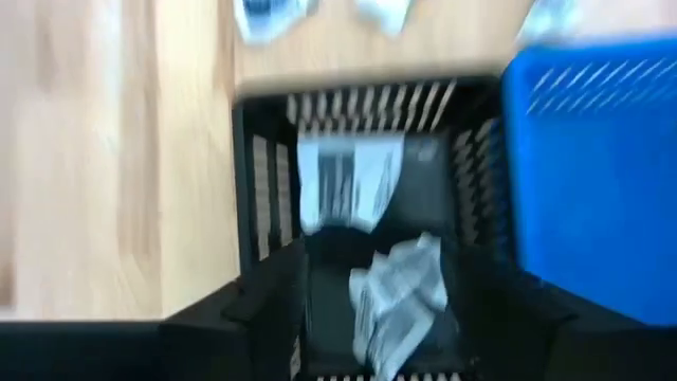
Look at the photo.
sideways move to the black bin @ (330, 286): left: 0.6 in
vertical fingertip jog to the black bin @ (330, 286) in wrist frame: down: 2.2 in
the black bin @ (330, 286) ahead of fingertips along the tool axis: 2.4 in
